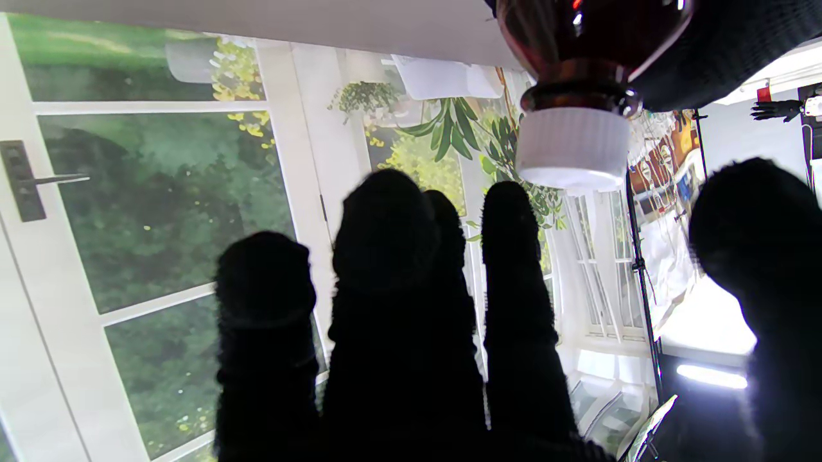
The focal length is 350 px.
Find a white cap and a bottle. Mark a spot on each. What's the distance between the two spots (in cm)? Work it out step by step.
White cap: pixel (572, 146), depth ≈ 9.6 cm
Bottle: pixel (586, 43), depth ≈ 9.3 cm
Offset across the image ≈ 2.7 cm
Depth offset = 9.6 − 9.3 = 0.3 cm
Distance = √(offset across the image² + depth offset²) = √(2.7² + 0.3²) = 2.7 cm
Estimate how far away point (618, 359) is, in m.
1.104
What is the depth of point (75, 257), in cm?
33.3
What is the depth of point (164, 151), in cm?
38.2
